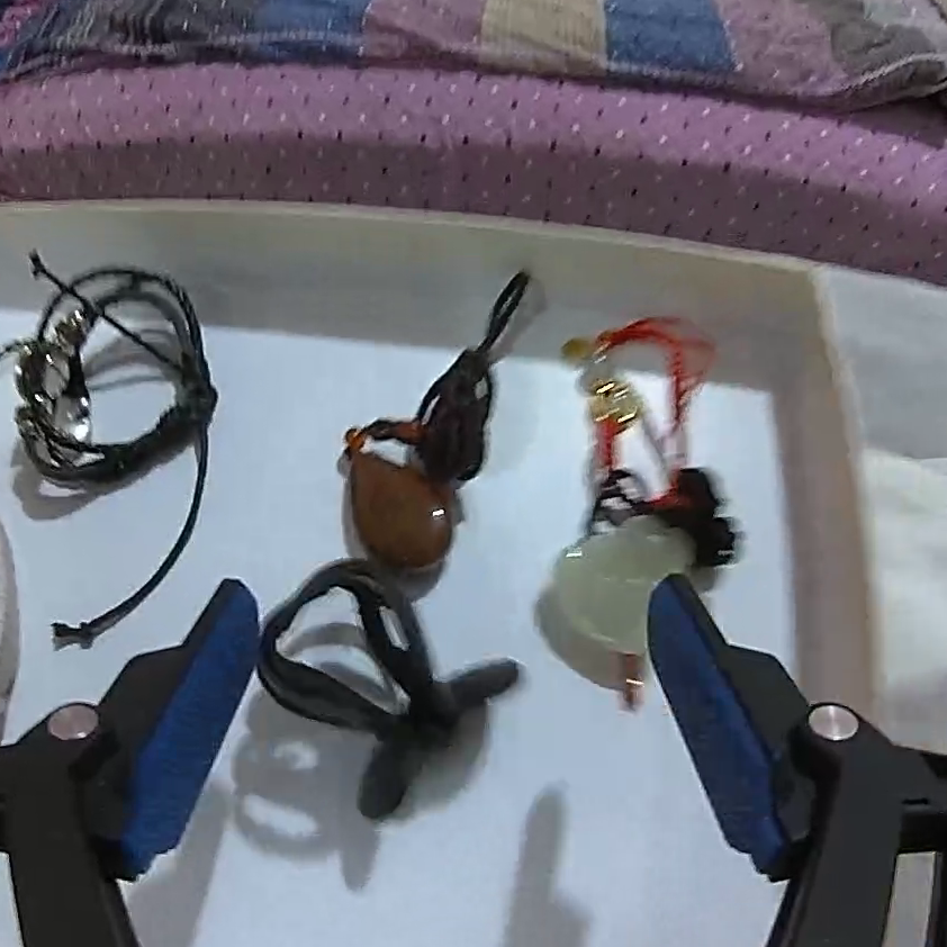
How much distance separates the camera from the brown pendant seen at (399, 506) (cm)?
18 centimetres

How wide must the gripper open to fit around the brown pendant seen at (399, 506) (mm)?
26 millimetres

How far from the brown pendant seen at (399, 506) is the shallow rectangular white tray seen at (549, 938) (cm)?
12 centimetres

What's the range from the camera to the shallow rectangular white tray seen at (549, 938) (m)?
0.12 metres

